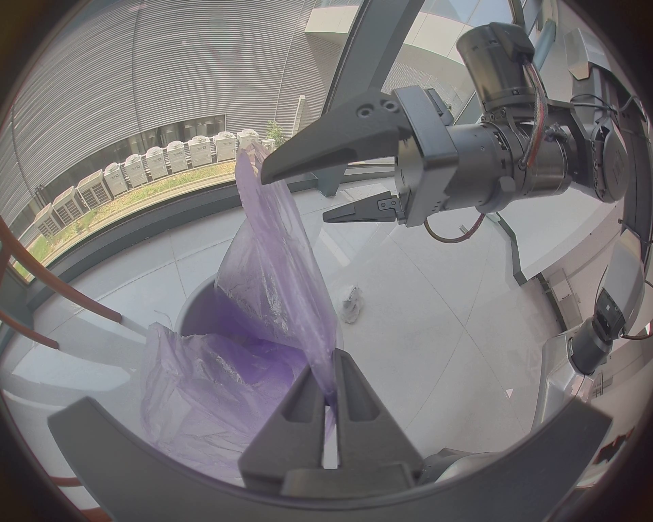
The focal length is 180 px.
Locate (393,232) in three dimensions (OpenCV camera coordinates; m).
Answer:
(0.317, -0.134, 0.797)

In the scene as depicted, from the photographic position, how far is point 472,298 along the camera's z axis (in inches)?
29.36

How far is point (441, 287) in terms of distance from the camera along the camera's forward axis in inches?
27.76

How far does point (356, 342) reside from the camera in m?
0.475

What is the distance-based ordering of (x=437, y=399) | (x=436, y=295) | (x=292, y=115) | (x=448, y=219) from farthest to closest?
(x=448, y=219)
(x=436, y=295)
(x=292, y=115)
(x=437, y=399)

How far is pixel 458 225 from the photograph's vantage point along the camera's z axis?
1142 mm

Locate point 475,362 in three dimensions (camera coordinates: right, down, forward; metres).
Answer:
(0.633, 0.428, 0.543)

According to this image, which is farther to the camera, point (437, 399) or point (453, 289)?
point (453, 289)

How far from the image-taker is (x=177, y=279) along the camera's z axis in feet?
1.334

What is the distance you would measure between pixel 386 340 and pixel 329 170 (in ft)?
2.255

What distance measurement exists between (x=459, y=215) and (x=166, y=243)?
6.161 ft

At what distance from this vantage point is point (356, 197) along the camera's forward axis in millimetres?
867

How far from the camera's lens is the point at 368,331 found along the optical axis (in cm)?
50.1

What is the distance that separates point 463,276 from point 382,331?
666mm

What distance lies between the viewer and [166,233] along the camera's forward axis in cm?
45.9

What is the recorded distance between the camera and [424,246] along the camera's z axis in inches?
32.31

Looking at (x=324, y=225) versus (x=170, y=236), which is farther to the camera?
(x=324, y=225)

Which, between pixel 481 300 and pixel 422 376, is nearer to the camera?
pixel 422 376

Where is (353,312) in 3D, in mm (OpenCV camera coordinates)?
(77, 142, 479)

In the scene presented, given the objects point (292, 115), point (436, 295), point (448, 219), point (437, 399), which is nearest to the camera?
point (437, 399)

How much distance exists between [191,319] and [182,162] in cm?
54.4

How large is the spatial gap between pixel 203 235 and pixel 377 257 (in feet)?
2.063

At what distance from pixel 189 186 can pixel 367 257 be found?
2.330 feet
